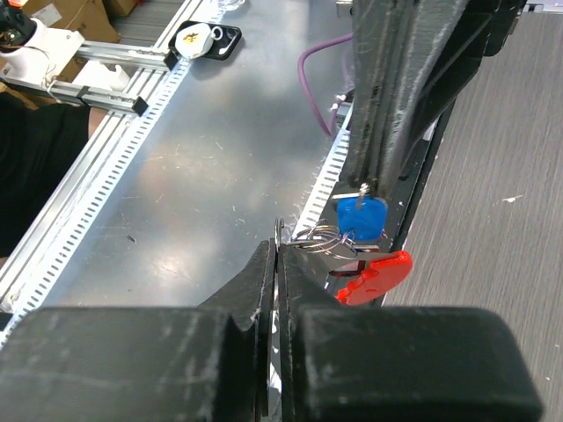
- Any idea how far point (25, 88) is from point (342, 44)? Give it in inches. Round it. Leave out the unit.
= 27
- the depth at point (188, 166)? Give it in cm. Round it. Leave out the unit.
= 57
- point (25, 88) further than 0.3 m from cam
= Yes
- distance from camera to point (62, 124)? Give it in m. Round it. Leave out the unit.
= 0.86
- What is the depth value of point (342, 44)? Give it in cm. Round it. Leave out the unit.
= 59
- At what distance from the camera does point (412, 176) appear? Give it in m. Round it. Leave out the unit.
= 0.46
